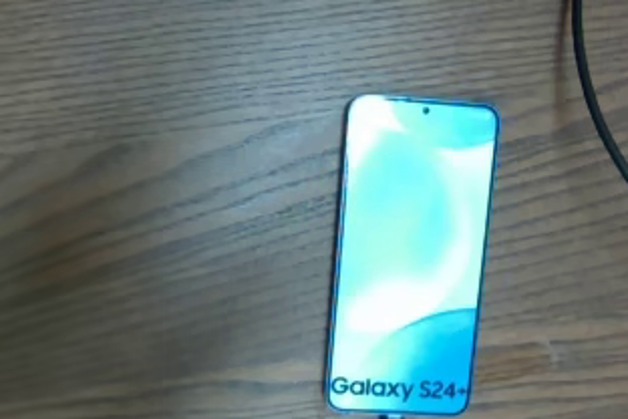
For a 6 centimetres opening, is the phone narrow enough? True or false? False
What distance separates the phone from the camera? Roughly 32.1 centimetres from the viewpoint.
Estimate the physical length of the phone from the picture. 15.7 centimetres.
